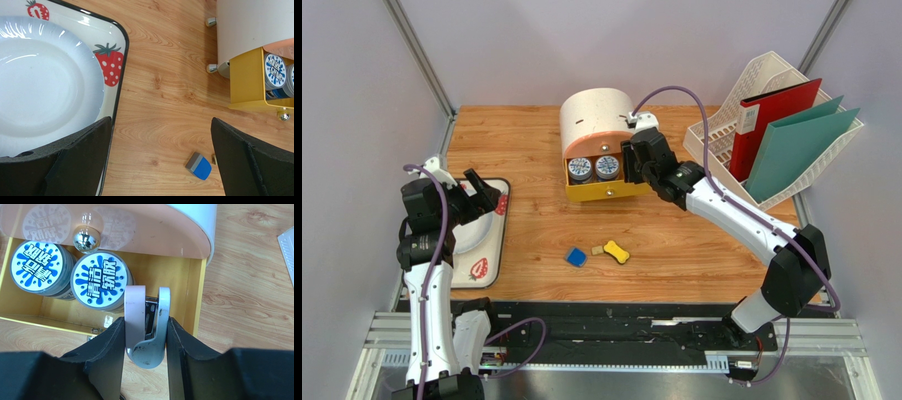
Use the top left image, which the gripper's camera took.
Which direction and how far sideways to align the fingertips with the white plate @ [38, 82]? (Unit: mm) 199 left
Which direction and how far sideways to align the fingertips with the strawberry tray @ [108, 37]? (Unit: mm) 108 left
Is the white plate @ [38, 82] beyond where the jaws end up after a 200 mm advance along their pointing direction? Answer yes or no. no
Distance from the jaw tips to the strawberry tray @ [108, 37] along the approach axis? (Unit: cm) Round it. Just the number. 23
